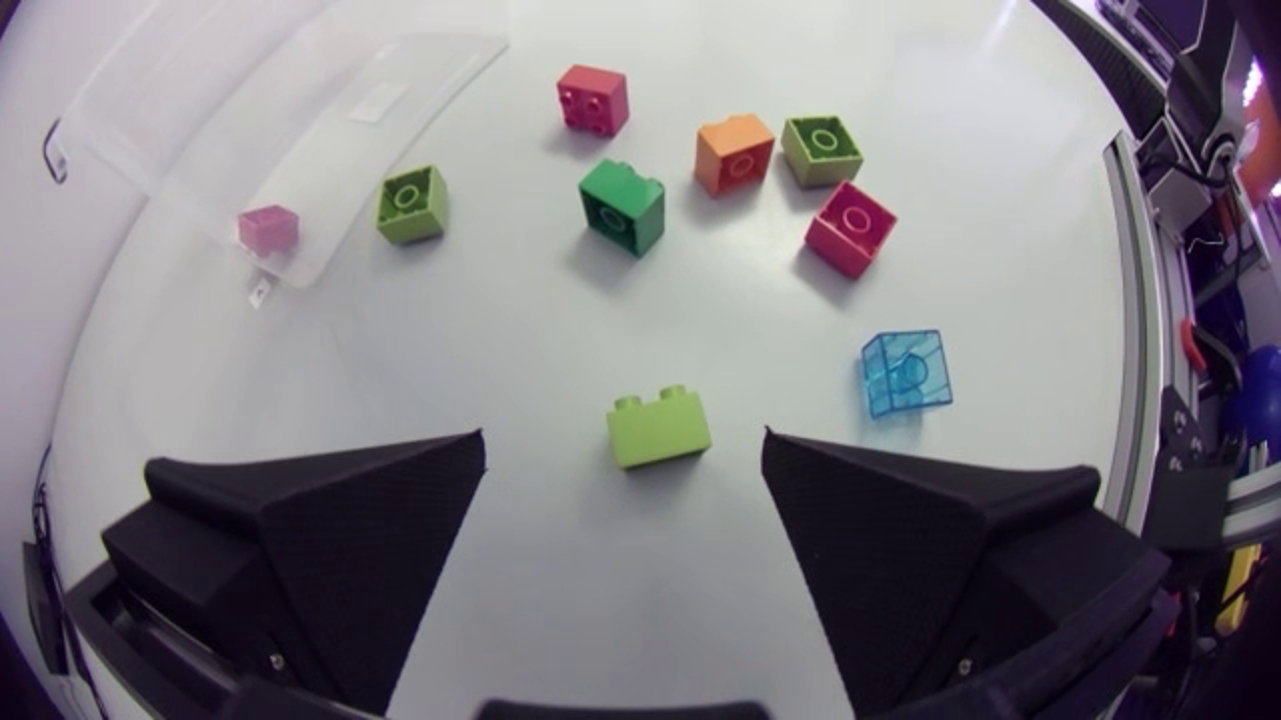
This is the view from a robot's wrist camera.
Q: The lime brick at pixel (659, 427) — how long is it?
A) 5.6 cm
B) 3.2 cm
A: B
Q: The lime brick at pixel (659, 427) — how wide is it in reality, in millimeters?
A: 20 mm
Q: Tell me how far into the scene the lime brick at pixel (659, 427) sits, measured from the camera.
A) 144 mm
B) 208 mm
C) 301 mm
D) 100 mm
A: A
